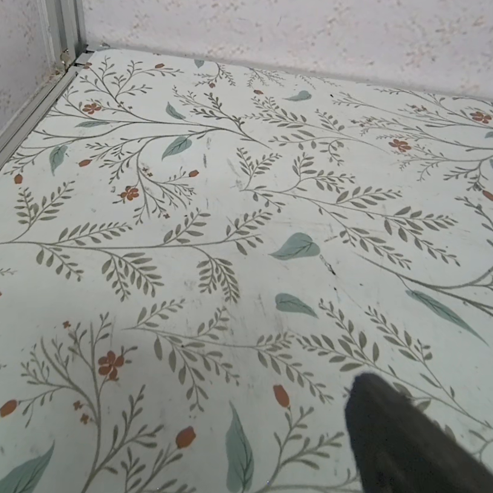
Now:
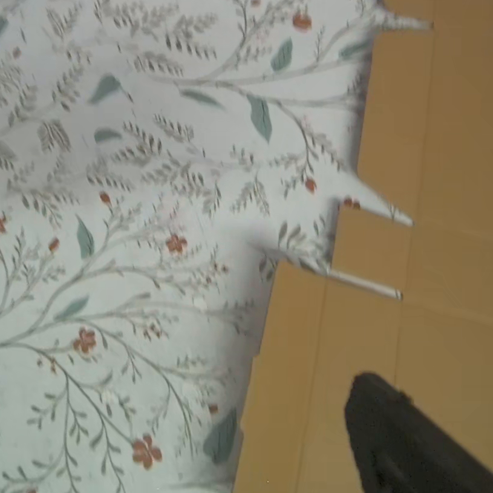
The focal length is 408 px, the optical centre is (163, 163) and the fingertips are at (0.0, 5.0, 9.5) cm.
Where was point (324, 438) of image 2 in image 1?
out of view
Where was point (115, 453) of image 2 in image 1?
out of view
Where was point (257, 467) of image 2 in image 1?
out of view
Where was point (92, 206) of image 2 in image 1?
[258, 400]
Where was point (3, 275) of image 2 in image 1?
[91, 452]
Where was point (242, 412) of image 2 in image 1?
out of view
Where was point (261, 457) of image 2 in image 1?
out of view
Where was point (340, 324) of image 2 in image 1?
out of view
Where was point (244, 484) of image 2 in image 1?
out of view
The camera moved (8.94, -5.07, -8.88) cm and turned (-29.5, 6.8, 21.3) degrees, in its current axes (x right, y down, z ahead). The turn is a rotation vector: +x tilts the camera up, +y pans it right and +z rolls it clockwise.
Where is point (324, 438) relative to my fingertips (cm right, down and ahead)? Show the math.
Match in image 1: out of view, so can't triangulate
Estimated depth ≈ 25.1 cm
Right of the camera ≈ 10.0 cm
Down from the camera ≈ 16.0 cm
Offset = (right, down, depth) − fingertips = (10.0, 16.0, 25.1) − (0.0, 5.0, 9.5) = (10.0, 11.0, 15.6) cm
If I closed now, would that point be between the fingertips? no
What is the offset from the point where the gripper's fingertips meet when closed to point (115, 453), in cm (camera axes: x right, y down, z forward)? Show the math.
Match in image 1: out of view, so can't triangulate
Estimated depth ≈ 26.1 cm
Right of the camera ≈ -3.0 cm
Down from the camera ≈ 17.5 cm
Offset = (right, down, depth) − fingertips = (-3.0, 17.5, 26.1) − (0.0, 5.0, 9.5) = (-3.0, 12.5, 16.6) cm
If I closed now, would that point be between the fingertips? no
